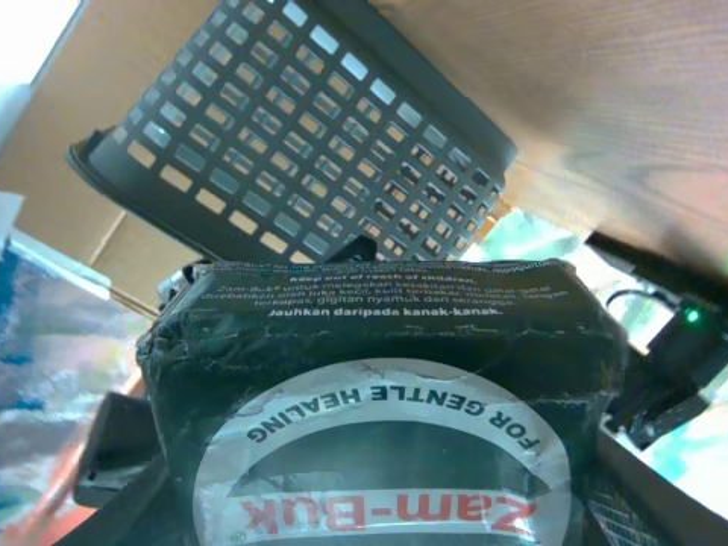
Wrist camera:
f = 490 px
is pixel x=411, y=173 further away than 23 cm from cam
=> yes
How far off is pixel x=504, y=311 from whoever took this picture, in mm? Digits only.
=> 70
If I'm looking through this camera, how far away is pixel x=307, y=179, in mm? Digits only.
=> 477
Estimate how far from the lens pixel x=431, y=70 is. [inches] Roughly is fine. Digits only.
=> 19
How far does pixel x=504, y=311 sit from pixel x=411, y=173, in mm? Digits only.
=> 454
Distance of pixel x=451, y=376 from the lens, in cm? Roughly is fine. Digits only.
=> 7
